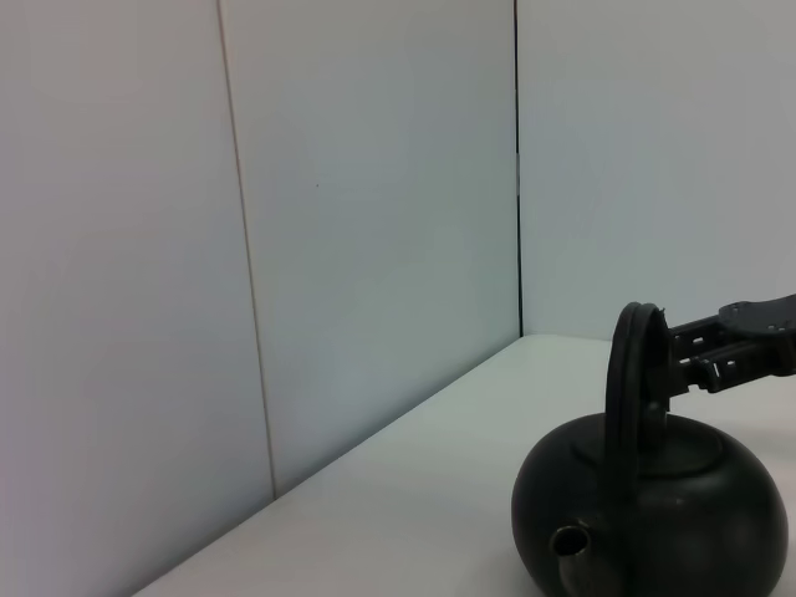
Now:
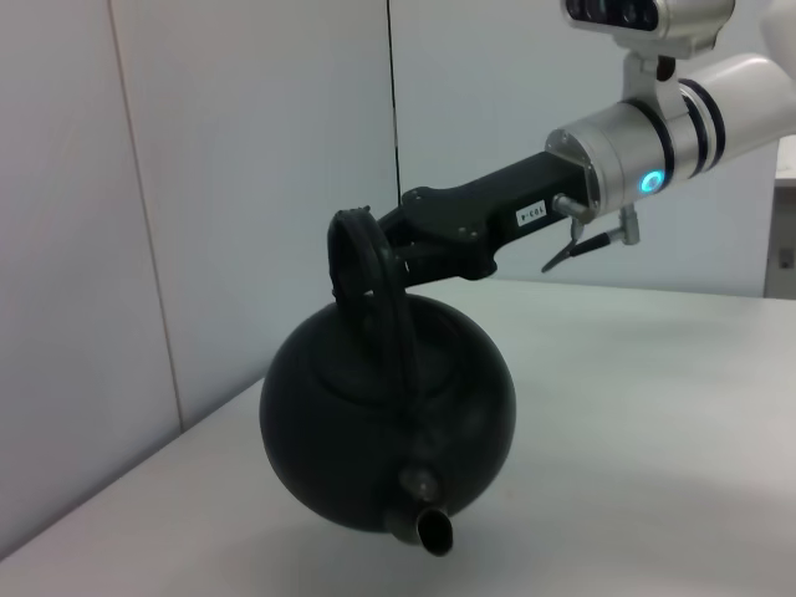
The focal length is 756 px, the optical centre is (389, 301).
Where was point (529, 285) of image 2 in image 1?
hidden
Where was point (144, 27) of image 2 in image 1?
[257, 62]
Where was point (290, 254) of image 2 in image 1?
[399, 306]
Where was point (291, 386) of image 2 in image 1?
moved
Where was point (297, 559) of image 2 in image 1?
out of view
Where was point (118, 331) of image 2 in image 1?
[211, 384]
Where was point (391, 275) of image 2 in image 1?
moved
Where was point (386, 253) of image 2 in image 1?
moved
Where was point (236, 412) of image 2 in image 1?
[333, 478]
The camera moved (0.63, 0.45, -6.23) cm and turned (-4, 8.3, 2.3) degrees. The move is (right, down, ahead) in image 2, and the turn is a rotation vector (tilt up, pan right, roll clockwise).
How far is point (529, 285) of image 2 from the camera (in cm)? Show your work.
Same point in image 1: hidden, so can't triangulate
Depth by eye ≈ 86.8 cm
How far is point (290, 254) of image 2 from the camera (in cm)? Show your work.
Same point in image 1: (399, 306)
Lens distortion: small
With the camera's turn undone = (399, 306) rotated by (4, -8.3, -2.3) degrees = (288, 255)
Disparity in x = 288 - 290 = -2 px, too small to triangulate
Depth by eye ≈ 71.0 cm
